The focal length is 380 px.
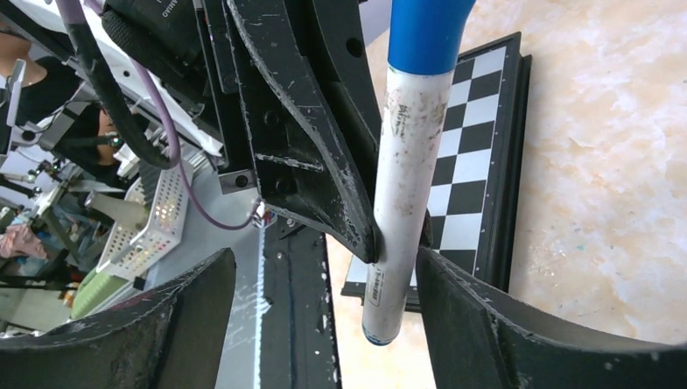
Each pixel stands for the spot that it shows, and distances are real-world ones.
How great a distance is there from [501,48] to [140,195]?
0.93 meters

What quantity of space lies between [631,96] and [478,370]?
372 millimetres

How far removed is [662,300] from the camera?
0.850 ft

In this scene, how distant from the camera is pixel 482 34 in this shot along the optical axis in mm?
531

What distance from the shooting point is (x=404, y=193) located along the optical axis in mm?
99

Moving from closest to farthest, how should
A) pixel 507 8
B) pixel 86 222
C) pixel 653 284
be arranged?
1. pixel 653 284
2. pixel 507 8
3. pixel 86 222

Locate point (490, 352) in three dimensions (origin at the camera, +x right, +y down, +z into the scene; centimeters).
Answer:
(3.2, 3.4, 8.1)

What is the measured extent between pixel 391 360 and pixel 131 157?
131.0 cm

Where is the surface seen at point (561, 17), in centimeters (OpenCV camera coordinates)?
(25.7, -20.8, 45.3)

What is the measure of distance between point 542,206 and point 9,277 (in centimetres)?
363.5

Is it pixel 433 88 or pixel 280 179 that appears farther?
pixel 280 179

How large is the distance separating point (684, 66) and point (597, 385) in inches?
15.98

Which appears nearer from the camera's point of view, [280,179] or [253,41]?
[253,41]

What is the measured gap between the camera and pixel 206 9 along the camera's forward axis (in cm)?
14.1

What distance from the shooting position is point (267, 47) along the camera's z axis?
13.1 cm

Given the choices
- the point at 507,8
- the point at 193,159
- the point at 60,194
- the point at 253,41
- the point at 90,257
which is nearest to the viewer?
the point at 253,41

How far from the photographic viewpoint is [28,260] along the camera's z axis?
2.76 metres

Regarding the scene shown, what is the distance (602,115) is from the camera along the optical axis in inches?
14.05

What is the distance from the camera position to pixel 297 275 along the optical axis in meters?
0.52

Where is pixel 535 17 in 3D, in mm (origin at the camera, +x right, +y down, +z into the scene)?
(241, -222, 481)

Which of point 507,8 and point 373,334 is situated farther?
point 507,8

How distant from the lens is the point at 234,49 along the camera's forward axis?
0.458ft
